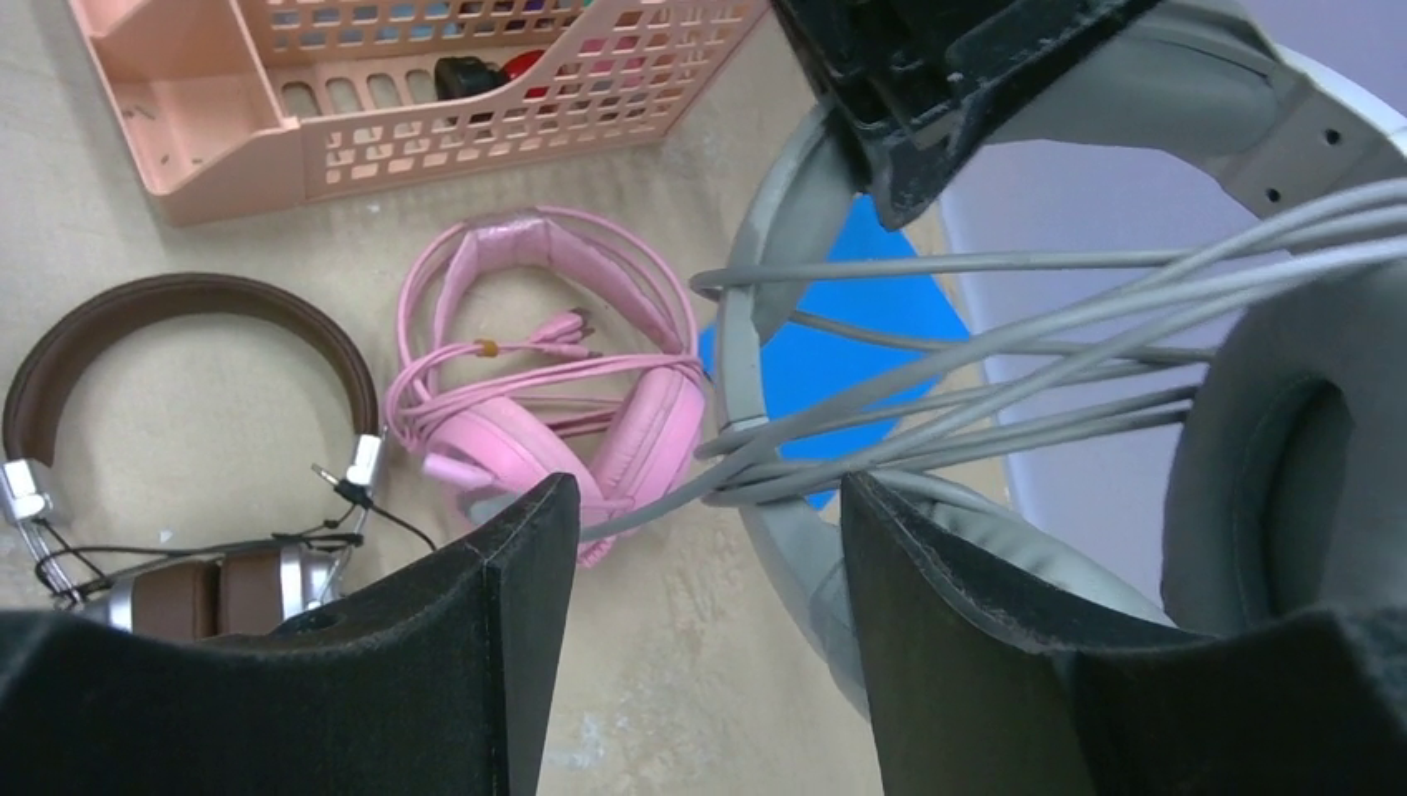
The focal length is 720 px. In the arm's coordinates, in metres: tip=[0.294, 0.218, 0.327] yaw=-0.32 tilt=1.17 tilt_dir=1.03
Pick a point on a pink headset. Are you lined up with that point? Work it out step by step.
Pink headset: pixel (490, 443)
Where the gripper would land if lowered straight down: (466, 541)
Offset right in the picture ≈ -0.007 m (measured parallel to the ground, though from here the point appears right of the landing spot)
Offset up in the picture ≈ 0.043 m
Picture right, in the arm's axes = (cos(yaw), sin(yaw)) = (cos(-0.32), sin(-0.32)) = (0.949, -0.315)
Picture up, in the arm's axes = (-sin(yaw), cos(yaw)) = (0.315, 0.949)
Move = offset right * picture right + offset up * picture up = -0.007 * (0.949, -0.315) + 0.043 * (0.315, 0.949) = (0.007, 0.043) m
New position = tip + move = (0.294, 0.218) + (0.007, 0.043) = (0.301, 0.261) m
Length of the move = sqrt(0.007^2 + 0.043^2) = 0.044 m
Lined up (within 0.02 m)? 0.044 >= 0.02, so no
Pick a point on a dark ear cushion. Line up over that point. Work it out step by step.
Dark ear cushion: pixel (173, 592)
Where the gripper would land if lowered straight down: (466, 541)
Offset right in the picture ≈ -0.130 m
Offset up in the picture ≈ -0.027 m
Picture right, in the arm's axes = (cos(yaw), sin(yaw)) = (cos(-0.32), sin(-0.32)) = (0.949, -0.315)
Picture up, in the arm's axes = (-sin(yaw), cos(yaw)) = (0.315, 0.949)
Move = offset right * picture right + offset up * picture up = -0.130 * (0.949, -0.315) + (-0.027) * (0.315, 0.949) = (-0.132, 0.015) m
New position = tip + move = (0.294, 0.218) + (-0.132, 0.015) = (0.162, 0.233) m
Length of the move = sqrt((-0.132)^2 + 0.015^2) = 0.133 m
Lined up already (within 0.02 m)? 0.133 >= 0.02, so no
